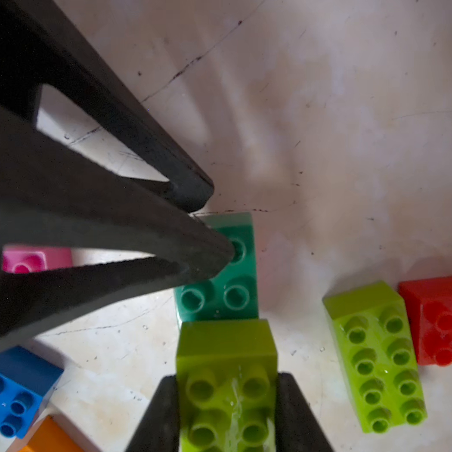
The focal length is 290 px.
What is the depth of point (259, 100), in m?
0.127
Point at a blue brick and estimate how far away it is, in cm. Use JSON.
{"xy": [4, 386], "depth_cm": 14.9}
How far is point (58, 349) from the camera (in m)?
0.164
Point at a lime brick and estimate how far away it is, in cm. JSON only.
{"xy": [369, 318], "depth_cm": 13.0}
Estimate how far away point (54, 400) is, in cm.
17.3
